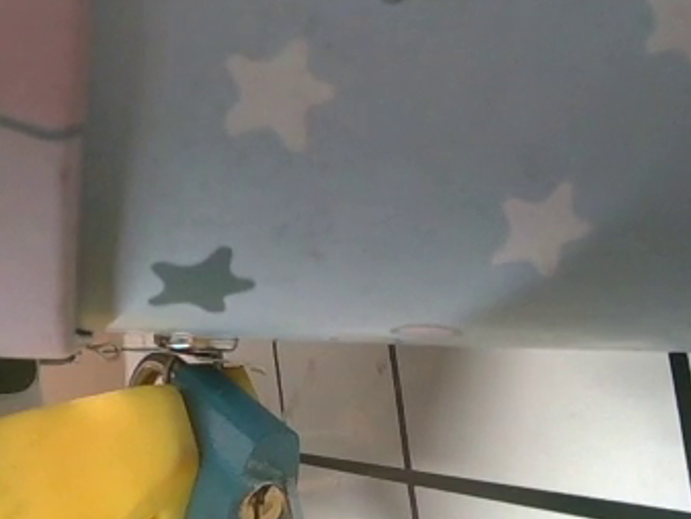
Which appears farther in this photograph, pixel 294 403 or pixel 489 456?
pixel 294 403

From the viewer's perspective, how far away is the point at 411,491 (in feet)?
0.71

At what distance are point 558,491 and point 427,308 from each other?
0.10m

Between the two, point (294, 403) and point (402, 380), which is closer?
point (402, 380)

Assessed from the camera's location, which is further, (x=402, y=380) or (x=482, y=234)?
(x=402, y=380)

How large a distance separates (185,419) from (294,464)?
1.8 centimetres

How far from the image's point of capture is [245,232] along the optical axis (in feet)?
0.20

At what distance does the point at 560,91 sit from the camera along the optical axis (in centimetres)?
6.3

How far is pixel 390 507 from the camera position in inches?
8.94

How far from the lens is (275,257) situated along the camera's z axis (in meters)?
0.06

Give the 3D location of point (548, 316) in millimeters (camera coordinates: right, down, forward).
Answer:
(18, 5, 72)

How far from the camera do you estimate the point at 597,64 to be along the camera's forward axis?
0.206 feet

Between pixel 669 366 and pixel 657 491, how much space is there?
0.02 m

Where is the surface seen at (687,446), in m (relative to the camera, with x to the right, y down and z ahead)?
(0.054, 0.029, 0.129)

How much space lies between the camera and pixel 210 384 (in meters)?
0.12

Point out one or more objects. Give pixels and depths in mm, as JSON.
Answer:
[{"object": "keyhole", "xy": [253, 505], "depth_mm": 110}]

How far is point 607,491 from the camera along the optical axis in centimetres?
14.6
